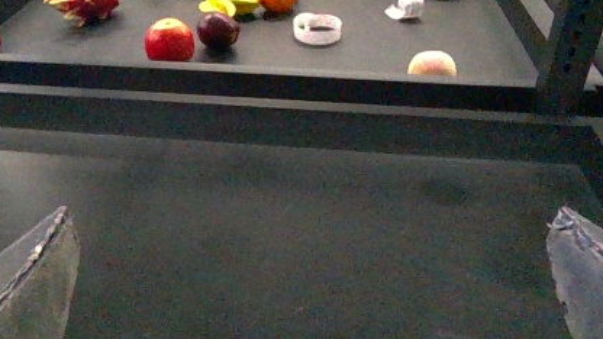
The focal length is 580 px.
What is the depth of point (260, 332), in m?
0.593
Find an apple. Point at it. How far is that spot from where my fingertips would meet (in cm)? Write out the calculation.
Where the fingertips would meet: at (297, 222), depth ≈ 10.0 cm
Apple: at (170, 38), depth ≈ 106.7 cm
Forward = object depth − fingertip depth = 106.7 − 10.0 = 96.7 cm
Right of the fingertips ≈ -16.0 cm
Down from the fingertips ≈ -12.2 cm
Total distance = √(forward² + right² + down²) = √(96.7² + (-16.0)² + (-12.2)²) = 98.8 cm
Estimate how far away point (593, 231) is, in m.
0.088
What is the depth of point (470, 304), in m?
0.612
